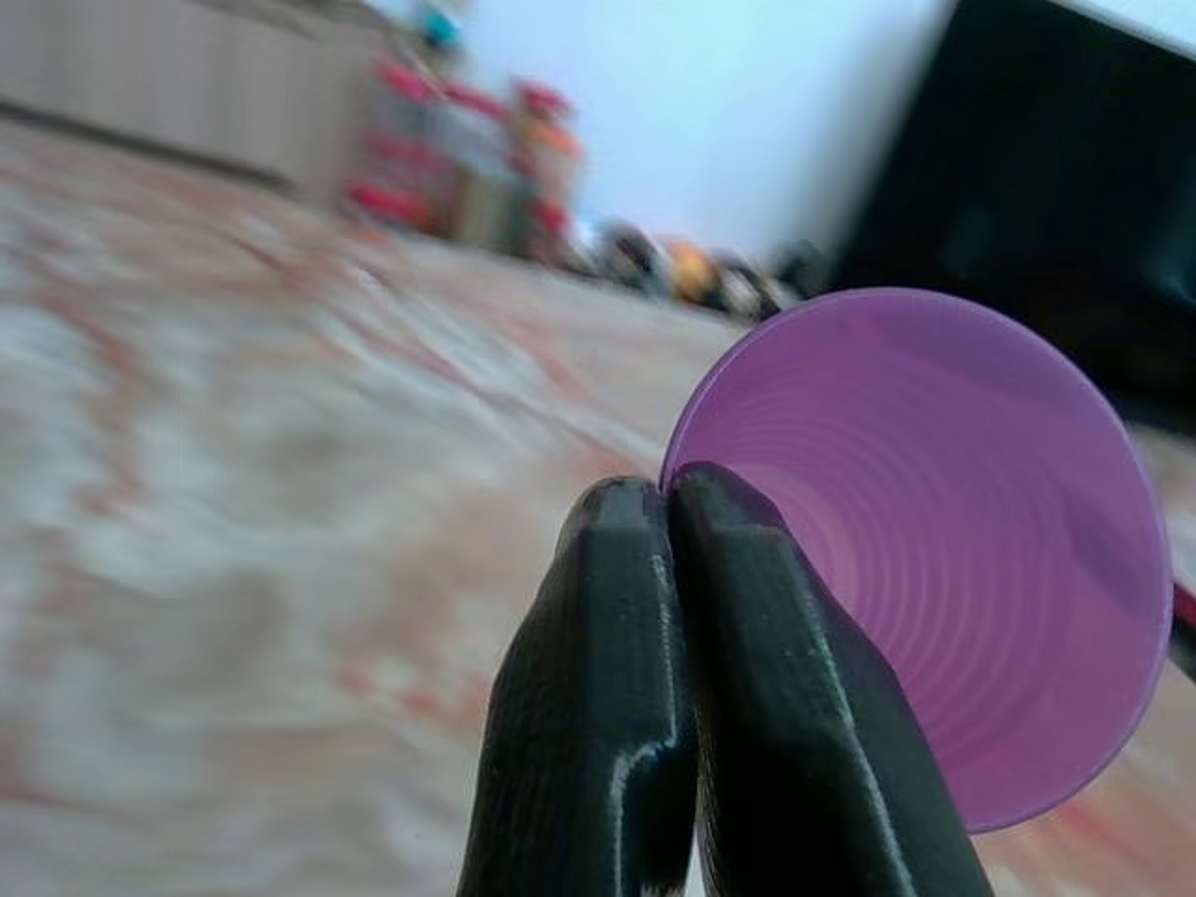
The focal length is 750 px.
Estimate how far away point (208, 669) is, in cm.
24.1
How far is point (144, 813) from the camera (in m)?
0.197
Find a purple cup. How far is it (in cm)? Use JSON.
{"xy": [957, 481], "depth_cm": 13.1}
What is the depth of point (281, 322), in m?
0.490
